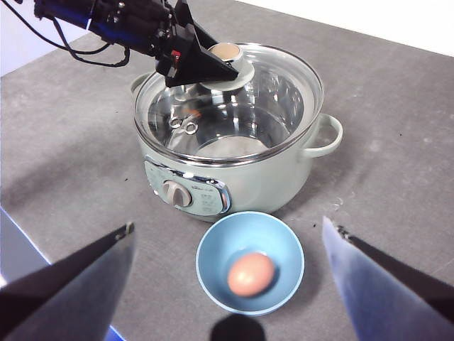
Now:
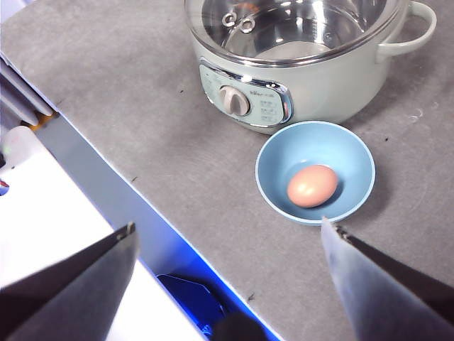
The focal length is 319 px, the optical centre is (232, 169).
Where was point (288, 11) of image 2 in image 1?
[225, 112]
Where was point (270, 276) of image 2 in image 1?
out of view
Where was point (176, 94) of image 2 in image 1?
[121, 183]
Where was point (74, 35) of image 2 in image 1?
[18, 122]
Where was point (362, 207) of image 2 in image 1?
[297, 292]
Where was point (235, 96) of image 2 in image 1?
[177, 190]
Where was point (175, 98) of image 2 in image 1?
[119, 186]
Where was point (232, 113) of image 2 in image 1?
[175, 204]
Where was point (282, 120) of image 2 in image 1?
[222, 210]
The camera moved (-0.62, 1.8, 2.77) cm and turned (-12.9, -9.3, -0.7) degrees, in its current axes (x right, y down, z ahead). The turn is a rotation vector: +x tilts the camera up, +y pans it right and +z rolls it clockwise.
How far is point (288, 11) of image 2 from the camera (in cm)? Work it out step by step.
Same point in image 1: (225, 112)
Lens distortion: small
Without the rotation = (225, 112) rotated by (12.9, 9.3, 0.7) degrees = (280, 32)
Disparity in y = 32 − 11 = 21 px
Pixels from centre = 32 − 169 = -137 px
Depth = (focal length × move down − pixels from centre × move ahead) ÷ disparity = (319 × 1.8 − (-137) × 2.77) ÷ 21 = (574.2 − (-379.49)) ÷ 21 = 953.69 ÷ 21 = 45.4 cm
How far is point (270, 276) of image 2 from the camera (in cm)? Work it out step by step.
Same point in image 1: out of view, so can't triangulate
Estimated depth ≈ 34.0 cm
